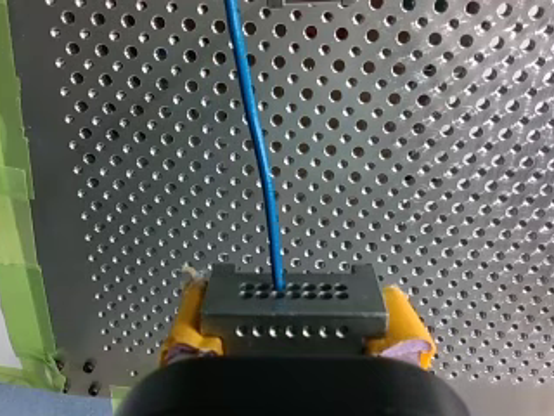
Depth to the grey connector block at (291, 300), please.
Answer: about 5.1 inches
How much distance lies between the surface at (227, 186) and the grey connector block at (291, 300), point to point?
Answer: about 10.9 inches
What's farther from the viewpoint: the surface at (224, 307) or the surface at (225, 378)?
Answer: the surface at (224, 307)
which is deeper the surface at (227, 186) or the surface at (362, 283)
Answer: the surface at (227, 186)
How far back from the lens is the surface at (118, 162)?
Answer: about 15.8 inches
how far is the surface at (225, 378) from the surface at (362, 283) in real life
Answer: about 2.3 inches
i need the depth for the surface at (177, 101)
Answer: about 14.7 inches
